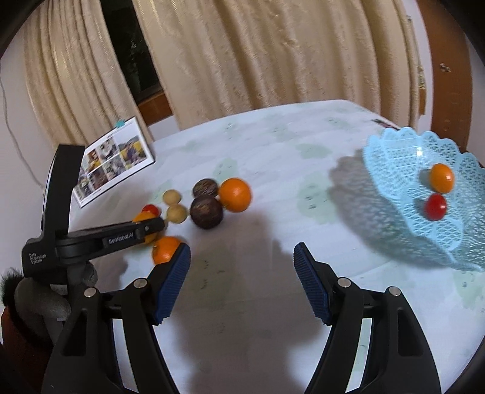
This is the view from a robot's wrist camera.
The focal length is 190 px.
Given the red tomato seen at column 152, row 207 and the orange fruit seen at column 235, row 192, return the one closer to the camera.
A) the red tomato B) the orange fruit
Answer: B)
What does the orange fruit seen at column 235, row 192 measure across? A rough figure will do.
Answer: 4 centimeters.
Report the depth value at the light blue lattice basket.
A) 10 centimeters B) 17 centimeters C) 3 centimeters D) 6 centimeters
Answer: B)
